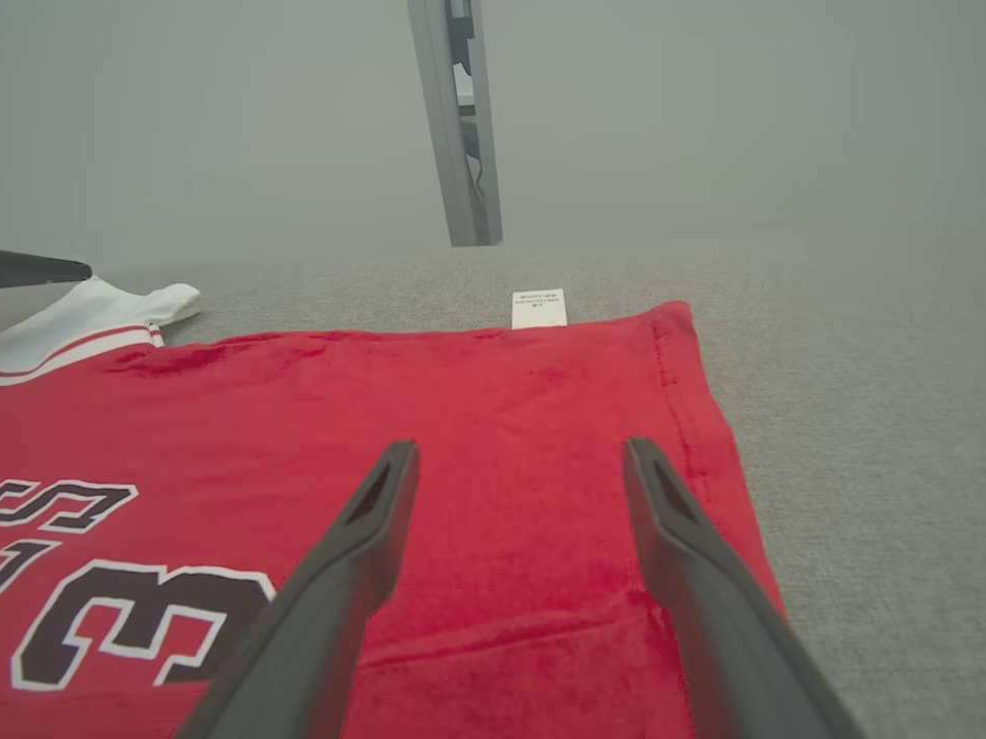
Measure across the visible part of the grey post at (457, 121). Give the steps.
Physical span ≈ 7.3 cm
Opposite edges: (428, 125), (491, 118)
Span in pixels = √((491 − 428)² + (125 − 118)²) = 63 px
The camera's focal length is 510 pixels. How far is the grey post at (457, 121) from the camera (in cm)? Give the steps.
Distance from the camera = focal length × physical span ÷ span in pixels = 510 × 7.3 ÷ 63 = 59.1 cm
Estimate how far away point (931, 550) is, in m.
0.145
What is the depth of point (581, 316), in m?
0.257
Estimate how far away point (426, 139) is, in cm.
58.7
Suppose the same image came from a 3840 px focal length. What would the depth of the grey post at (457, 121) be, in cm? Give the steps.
Distance from the camera = focal length × physical span ÷ span in pixels = 3840 × 7.3 ÷ 63 = 445.0 cm
